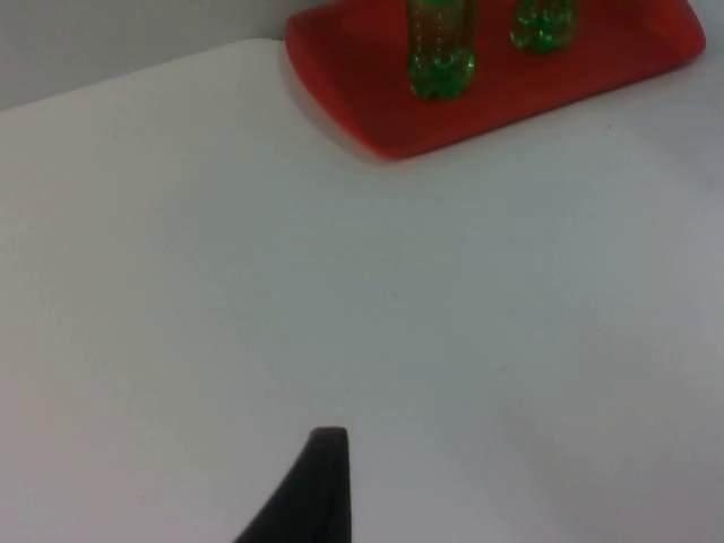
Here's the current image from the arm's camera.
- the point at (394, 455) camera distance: 42.9 centimeters
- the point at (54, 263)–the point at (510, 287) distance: 35.4 centimeters
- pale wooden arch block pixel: No pale wooden arch block visible
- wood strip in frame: NO
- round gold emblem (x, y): Not found
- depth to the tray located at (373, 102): 65.1 centimeters
